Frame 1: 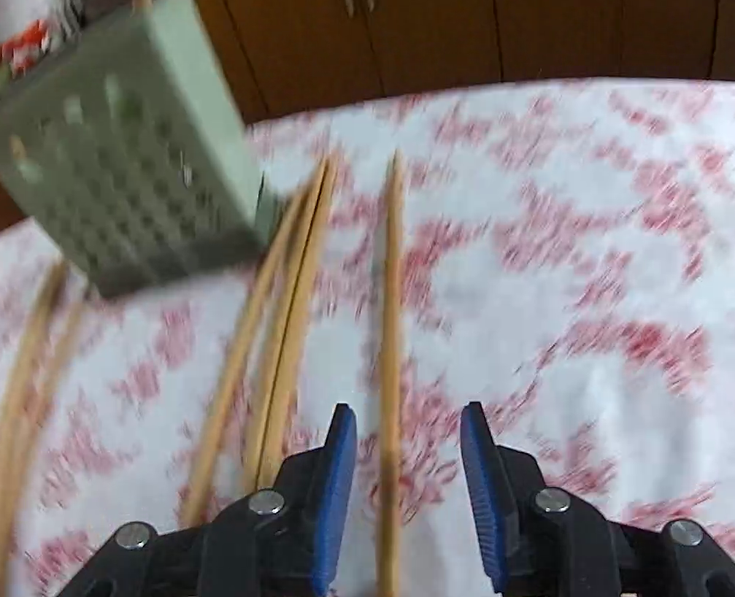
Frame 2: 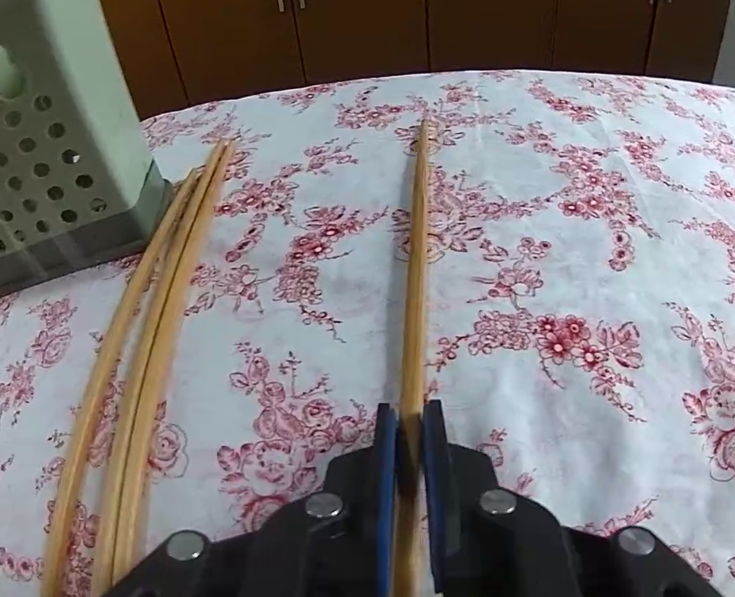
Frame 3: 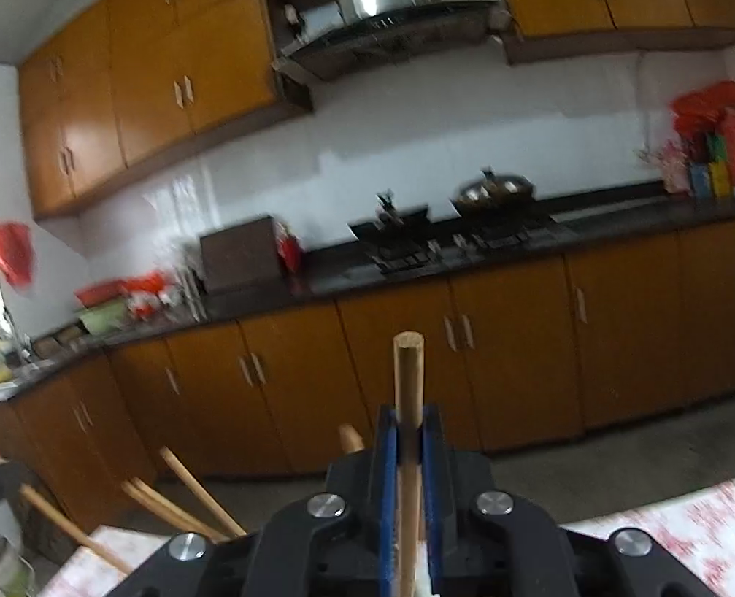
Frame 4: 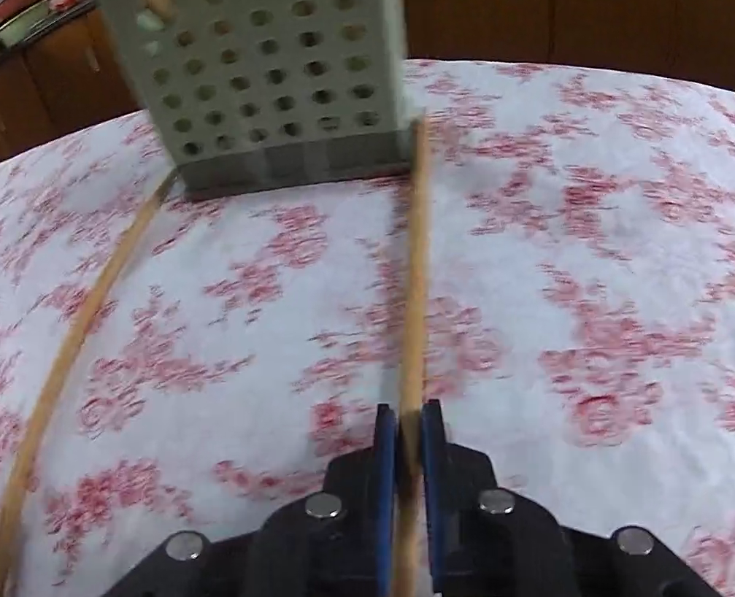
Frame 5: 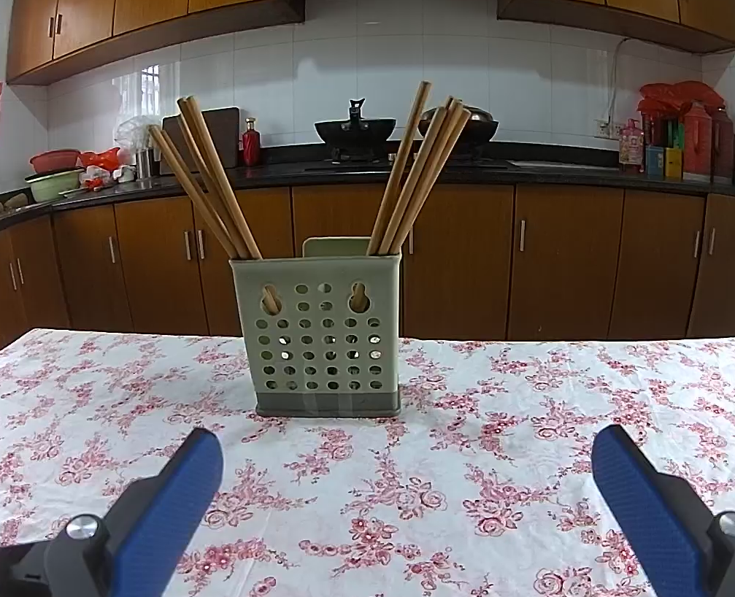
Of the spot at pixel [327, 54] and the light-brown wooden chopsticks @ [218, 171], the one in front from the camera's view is the light-brown wooden chopsticks @ [218, 171].
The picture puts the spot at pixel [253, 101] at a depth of 185.4 centimeters.
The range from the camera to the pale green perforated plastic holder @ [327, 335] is 34.2 centimeters.
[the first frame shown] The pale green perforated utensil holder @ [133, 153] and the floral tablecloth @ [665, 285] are 23.7 centimeters apart.
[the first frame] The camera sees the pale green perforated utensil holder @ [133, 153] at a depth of 17.3 centimeters.
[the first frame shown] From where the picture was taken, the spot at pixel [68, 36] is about 135.5 centimeters away.
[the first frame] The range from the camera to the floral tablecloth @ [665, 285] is 15.8 centimeters.
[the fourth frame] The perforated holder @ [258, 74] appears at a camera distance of 16.8 centimeters.
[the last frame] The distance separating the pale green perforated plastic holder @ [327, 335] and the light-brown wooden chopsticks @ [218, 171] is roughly 14.6 centimeters.
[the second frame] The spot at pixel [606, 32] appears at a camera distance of 108.6 centimeters.
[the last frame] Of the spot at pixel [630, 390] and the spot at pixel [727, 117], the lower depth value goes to the spot at pixel [630, 390].
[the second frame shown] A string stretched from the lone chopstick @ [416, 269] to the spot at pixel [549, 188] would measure 8.1 centimeters.
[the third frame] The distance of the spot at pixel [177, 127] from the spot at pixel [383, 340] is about 117.2 centimeters.
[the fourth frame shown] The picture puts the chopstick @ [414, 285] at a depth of 15.3 centimeters.
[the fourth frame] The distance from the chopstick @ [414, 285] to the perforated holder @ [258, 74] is 11.1 centimeters.
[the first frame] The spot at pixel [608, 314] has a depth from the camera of 15.7 centimeters.
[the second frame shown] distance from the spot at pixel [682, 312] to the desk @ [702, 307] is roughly 1.1 centimeters
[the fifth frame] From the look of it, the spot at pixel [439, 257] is 145.6 centimeters from the camera.
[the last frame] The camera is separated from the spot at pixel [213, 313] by 159.2 centimeters.
